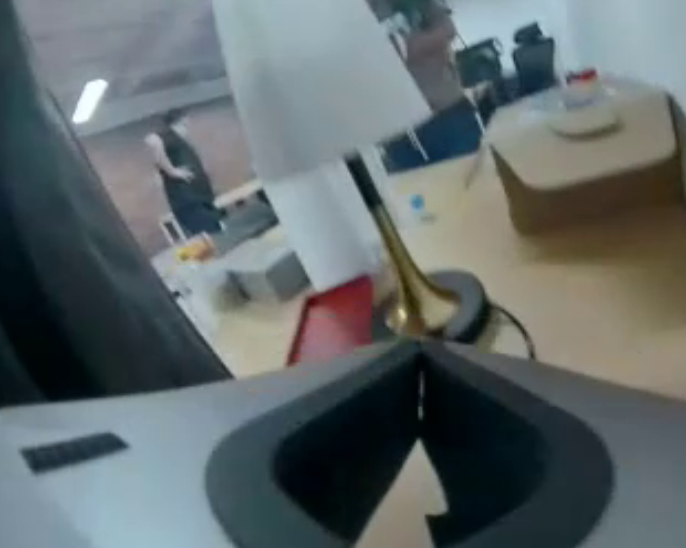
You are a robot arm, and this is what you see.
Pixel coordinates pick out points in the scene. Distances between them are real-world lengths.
- The spot at pixel (206, 34) to the spot at pixel (576, 230), how far? Roughly is fine. Use a full sentence.
- Measured in 3D, the distance from the spot at pixel (206, 34) to the spot at pixel (576, 230) is 190in.
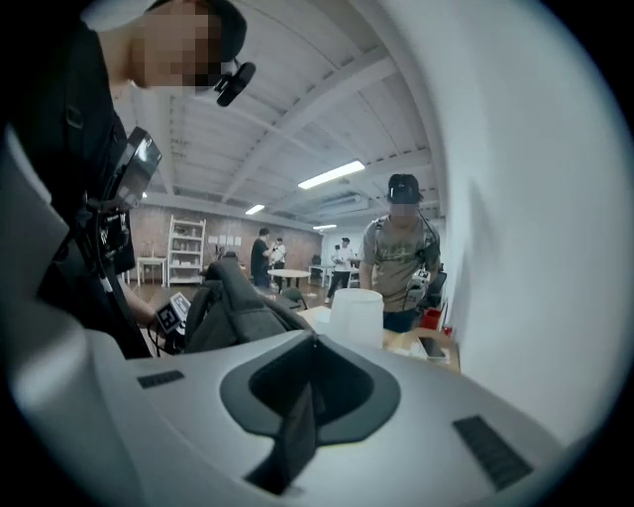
- The spot at pixel (313, 250) to the spot at pixel (201, 232), how far? Roughly is fine. Use a full sentence.
- Measured in 3D, the distance from the spot at pixel (313, 250) to the spot at pixel (201, 232) is 154in.
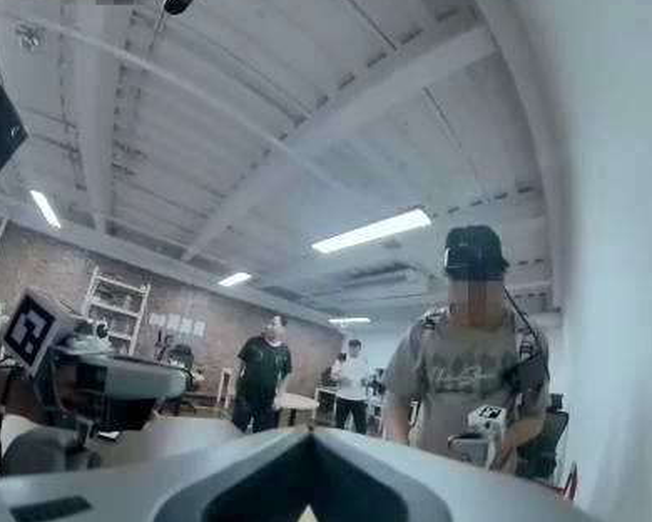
- The spot at pixel (499, 143) to the spot at pixel (208, 89), how far? Roughly is fine. Use a full sentence.
- Measured in 3D, the distance from the spot at pixel (499, 143) to the spot at pixel (208, 89) is 93in.
